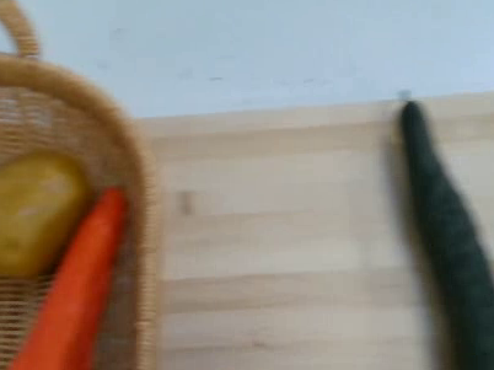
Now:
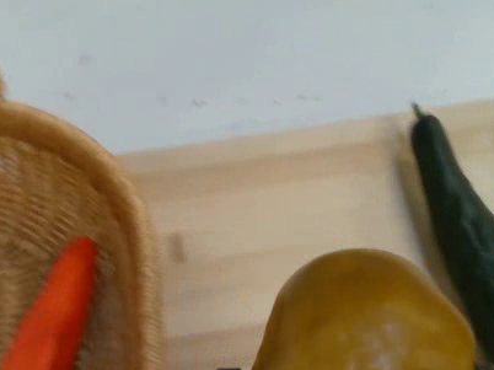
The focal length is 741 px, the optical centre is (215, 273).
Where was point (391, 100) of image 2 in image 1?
[386, 88]
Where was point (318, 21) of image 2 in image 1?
[334, 10]
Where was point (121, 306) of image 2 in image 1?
[132, 247]
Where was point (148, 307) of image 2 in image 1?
[153, 246]
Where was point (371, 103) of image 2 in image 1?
[373, 89]
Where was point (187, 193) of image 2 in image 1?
[200, 156]
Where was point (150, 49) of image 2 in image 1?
[179, 25]
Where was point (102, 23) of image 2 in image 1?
out of view
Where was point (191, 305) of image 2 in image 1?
[194, 253]
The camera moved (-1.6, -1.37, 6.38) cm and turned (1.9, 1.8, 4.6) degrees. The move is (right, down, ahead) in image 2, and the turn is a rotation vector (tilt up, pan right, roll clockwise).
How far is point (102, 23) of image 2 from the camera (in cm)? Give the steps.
Same point in image 1: out of view, so can't triangulate
Depth ≈ 56.8 cm
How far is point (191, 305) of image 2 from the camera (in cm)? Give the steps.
Same point in image 1: (194, 253)
Lens distortion: small
With the camera's turn undone = (194, 253) rotated by (-1.9, -1.8, -4.6) degrees = (170, 280)
Disparity in y = 280 − 305 = -25 px
Pixels from centre = 280 − 273 = 7 px
Depth = (focal length × move down − pixels from centre × move ahead) ÷ disparity = (741 × (-1.37) − 7 × 6.38) ÷ (-25) = (-1015.17 − 44.66) ÷ (-25) = -1059.83 ÷ (-25) = 42.4 cm
